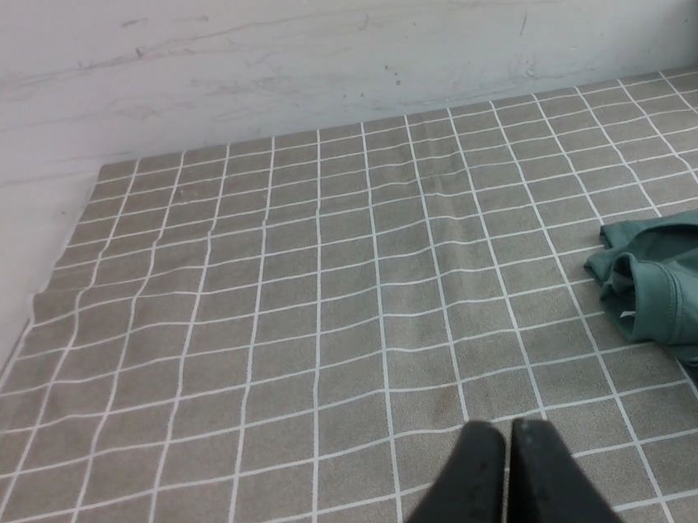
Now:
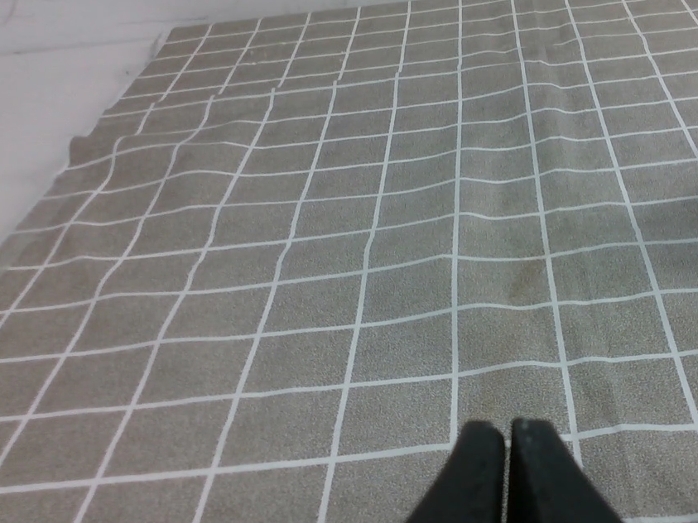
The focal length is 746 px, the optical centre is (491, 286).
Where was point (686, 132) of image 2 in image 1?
[557, 259]
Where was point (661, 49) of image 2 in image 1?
[534, 176]
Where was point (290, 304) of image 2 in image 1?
[258, 445]
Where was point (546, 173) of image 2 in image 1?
[451, 305]
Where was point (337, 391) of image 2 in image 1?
[308, 519]
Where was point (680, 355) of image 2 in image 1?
hidden
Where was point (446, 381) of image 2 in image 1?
[392, 501]
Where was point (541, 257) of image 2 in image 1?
[453, 384]
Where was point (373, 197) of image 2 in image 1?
[313, 336]
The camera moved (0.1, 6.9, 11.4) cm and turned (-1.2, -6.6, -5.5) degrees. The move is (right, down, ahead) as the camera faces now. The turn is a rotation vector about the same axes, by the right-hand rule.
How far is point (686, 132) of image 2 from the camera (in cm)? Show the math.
Match in image 1: (557, 259)
Lens distortion: small
With the camera's turn undone = (557, 259) rotated by (1.2, 6.6, 5.5) degrees = (648, 253)
Disparity in y = 253 - 132 = 121 px
Pixels from centre = 253 - 286 = -33 px
Depth = (focal length · move down - pixels from centre · move ahead) / disparity = (746 · 6.9 - (-33) · 11.4) / 121 = (5147.4 - (-376.2)) / 121 = 5523.6 / 121 = 45.6 cm
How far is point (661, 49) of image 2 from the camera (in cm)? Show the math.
Match in image 1: (534, 176)
Lens distortion: small
With the camera's turn undone = (534, 176) rotated by (1.2, 6.6, 5.5) degrees = (633, 167)
Disparity in y = 167 - 49 = 118 px
Pixels from centre = 167 - 286 = -119 px
Depth = (focal length · move down - pixels from centre · move ahead) / disparity = (746 · 6.9 - (-119) · 11.4) / 118 = (5147.4 - (-1356.6)) / 118 = 6504 / 118 = 55.1 cm
